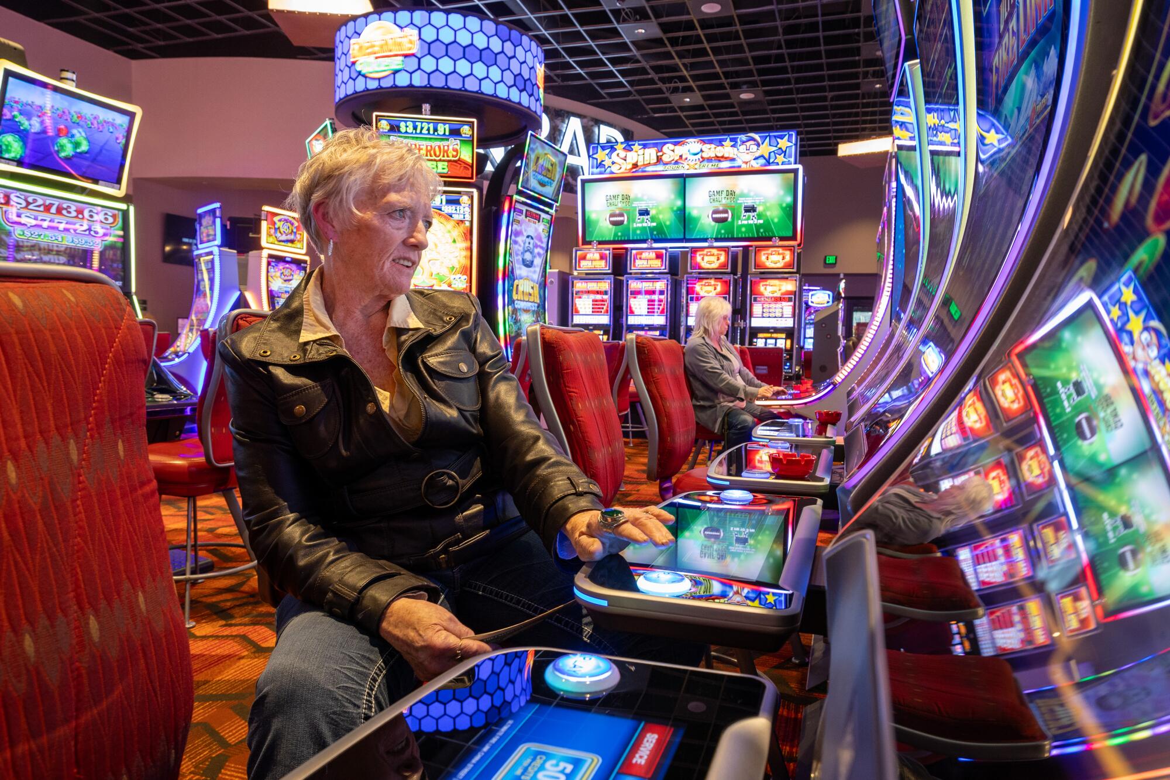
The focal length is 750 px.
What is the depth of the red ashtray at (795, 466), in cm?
151.4
